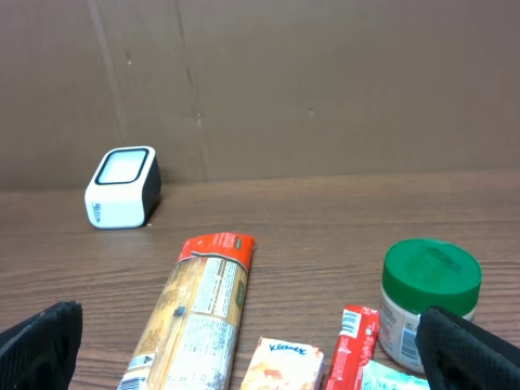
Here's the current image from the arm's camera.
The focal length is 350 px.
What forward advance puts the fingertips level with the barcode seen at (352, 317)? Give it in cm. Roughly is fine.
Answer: 17
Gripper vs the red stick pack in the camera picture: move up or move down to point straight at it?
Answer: down
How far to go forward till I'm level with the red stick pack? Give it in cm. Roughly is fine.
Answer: 13
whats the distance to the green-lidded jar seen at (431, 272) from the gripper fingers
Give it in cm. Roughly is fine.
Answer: 20
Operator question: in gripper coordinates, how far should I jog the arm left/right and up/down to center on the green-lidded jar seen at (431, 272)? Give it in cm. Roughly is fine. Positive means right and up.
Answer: 13, -8
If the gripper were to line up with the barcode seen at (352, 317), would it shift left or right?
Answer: right
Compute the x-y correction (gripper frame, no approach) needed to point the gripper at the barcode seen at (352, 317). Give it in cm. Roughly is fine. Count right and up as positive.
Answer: 9, -16
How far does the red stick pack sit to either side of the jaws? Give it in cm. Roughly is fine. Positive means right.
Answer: 8
